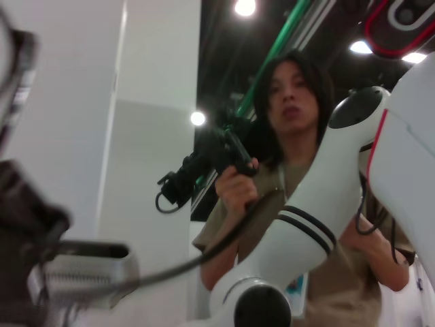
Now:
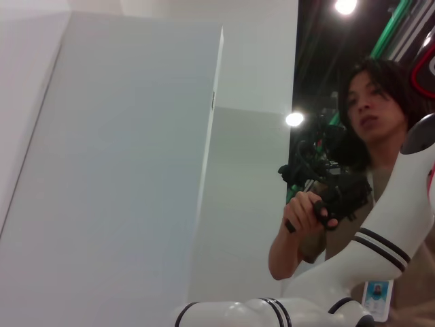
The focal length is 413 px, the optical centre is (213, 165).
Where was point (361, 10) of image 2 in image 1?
[260, 13]
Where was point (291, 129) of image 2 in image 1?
[195, 128]
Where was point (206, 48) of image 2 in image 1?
[106, 23]
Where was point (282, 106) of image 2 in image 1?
[187, 102]
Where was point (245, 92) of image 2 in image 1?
[148, 86]
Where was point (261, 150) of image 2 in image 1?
[166, 146]
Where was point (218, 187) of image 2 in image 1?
[121, 186]
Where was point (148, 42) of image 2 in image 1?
[35, 12]
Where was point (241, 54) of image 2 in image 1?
[143, 45]
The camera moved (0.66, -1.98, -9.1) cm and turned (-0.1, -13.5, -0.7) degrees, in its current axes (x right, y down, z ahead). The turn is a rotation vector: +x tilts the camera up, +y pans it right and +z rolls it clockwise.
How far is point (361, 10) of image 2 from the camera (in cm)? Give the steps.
Same point in image 1: (260, 13)
Lens distortion: small
Without the rotation = (260, 13) rotated by (0.1, 13.5, 0.7) degrees = (365, 5)
Disparity in y = 5 - 10 = -5 px, too small to triangulate
Depth by eye ~ 439.5 cm
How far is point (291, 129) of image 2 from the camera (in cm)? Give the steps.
Same point in image 1: (195, 128)
Lens distortion: small
Without the rotation = (195, 128) rotated by (0.1, 13.5, 0.7) degrees = (294, 127)
Disparity in x = 294 - 291 = 3 px, too small to triangulate
Depth by eye ~ 218.5 cm
